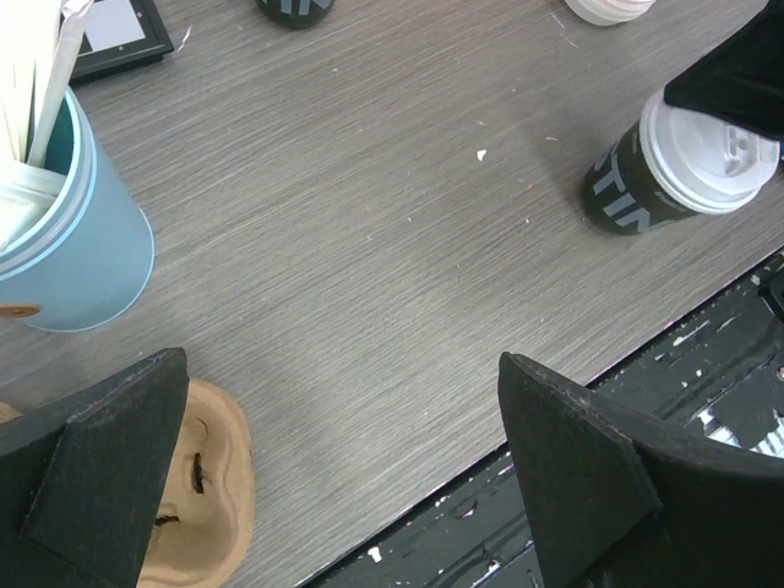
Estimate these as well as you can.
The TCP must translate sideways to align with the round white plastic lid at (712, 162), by 22 cm right.
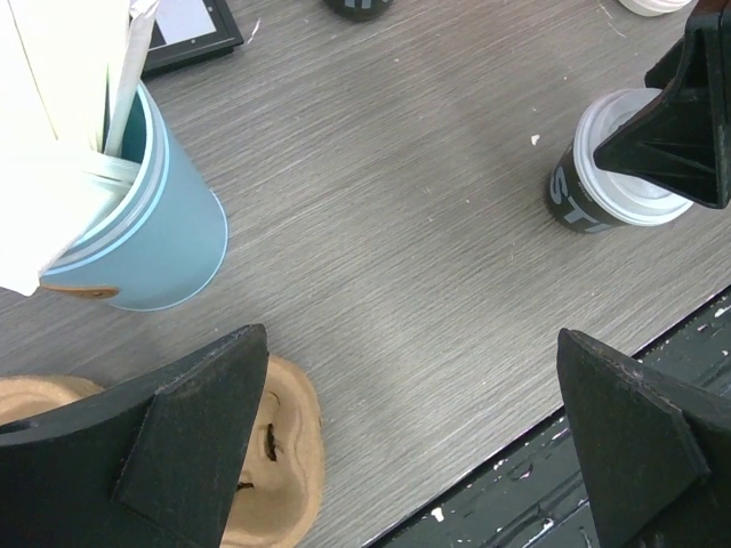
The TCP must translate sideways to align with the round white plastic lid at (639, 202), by 14 cm right.
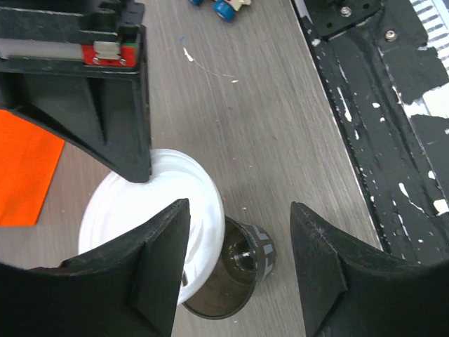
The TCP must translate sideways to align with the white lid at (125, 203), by 7 cm left.
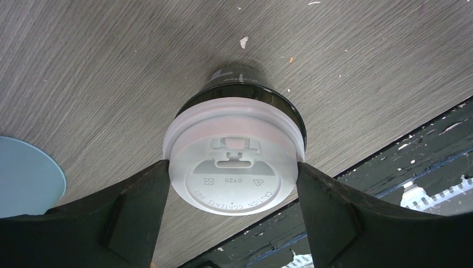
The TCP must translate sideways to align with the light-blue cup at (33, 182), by 21 cm left.
